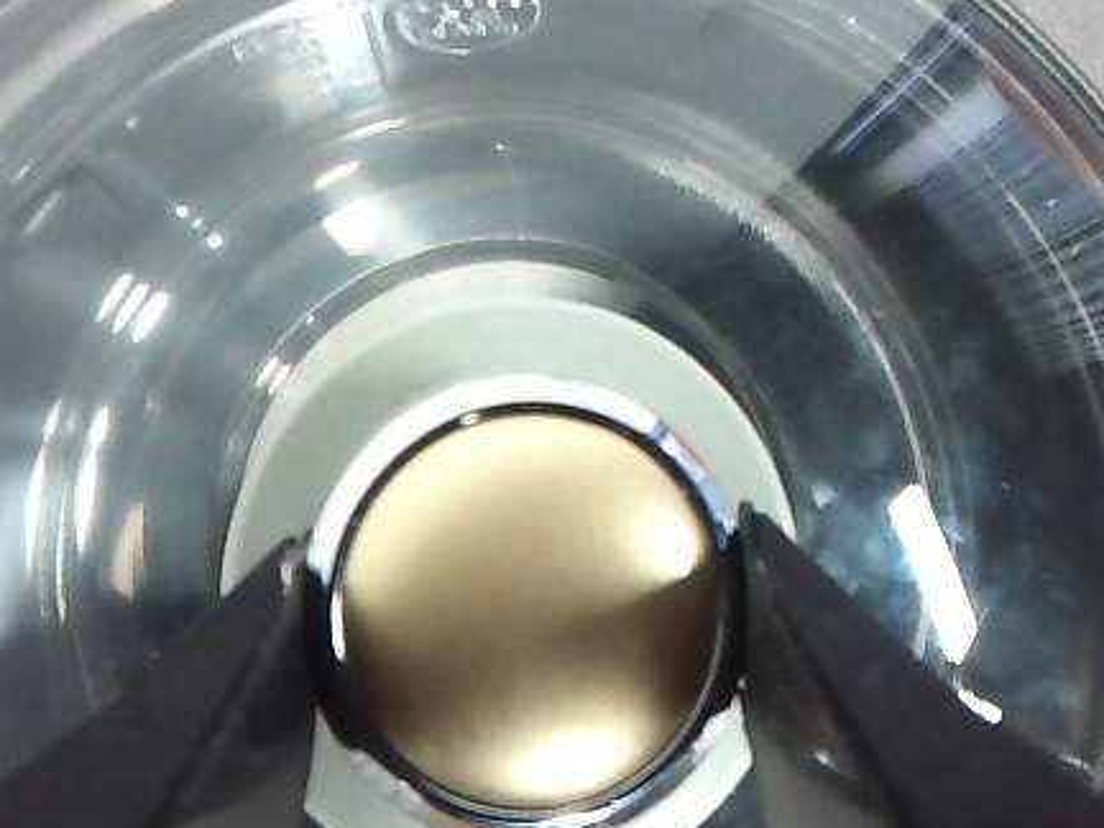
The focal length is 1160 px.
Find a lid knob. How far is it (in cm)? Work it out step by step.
Position in the image: (530, 612)
Edges: (318, 632), (730, 588)
Apparent size = √((730 - 318)² + (632 - 588)²) = 414 px
Real size ≈ 4.0 cm
Distance = focal length · real size / apparent size = 1160 · 4.0 / 414 = 11.2 cm
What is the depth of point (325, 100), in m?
0.198
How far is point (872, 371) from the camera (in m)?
0.210
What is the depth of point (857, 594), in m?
0.208
